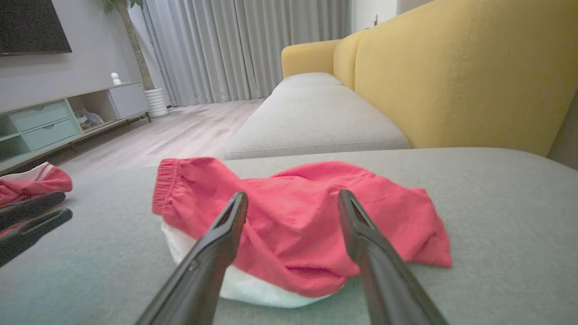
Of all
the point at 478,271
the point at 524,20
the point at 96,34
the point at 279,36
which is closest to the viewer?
the point at 478,271

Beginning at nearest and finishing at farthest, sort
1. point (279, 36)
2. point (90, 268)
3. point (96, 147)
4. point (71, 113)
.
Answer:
point (90, 268), point (71, 113), point (96, 147), point (279, 36)

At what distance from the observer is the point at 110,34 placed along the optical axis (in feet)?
8.502

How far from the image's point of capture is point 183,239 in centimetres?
18.8

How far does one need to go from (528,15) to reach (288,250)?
2.093 feet

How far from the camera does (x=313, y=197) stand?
203 millimetres

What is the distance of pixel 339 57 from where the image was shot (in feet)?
6.492

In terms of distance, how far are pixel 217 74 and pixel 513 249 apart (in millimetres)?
3931

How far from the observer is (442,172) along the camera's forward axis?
0.335 meters

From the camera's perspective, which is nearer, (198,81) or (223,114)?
(223,114)

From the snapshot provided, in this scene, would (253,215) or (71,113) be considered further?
(71,113)

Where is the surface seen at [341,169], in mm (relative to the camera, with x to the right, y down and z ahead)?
(62, -14, 266)

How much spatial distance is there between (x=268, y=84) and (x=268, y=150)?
3.231 m

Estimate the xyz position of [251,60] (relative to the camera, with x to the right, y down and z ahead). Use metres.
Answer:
(-0.576, -1.821, 3.357)

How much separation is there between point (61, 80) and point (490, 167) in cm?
317.9

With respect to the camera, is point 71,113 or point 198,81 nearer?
point 71,113

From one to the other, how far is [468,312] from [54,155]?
9.997 ft

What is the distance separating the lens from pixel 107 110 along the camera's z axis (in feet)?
7.500

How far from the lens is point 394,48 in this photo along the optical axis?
76.4 cm

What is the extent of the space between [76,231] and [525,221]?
55.2cm

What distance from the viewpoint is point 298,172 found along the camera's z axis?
0.281 metres

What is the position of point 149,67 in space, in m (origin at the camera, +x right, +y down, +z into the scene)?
(-2.057, -1.675, 3.216)

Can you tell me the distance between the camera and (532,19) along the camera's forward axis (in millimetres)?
398
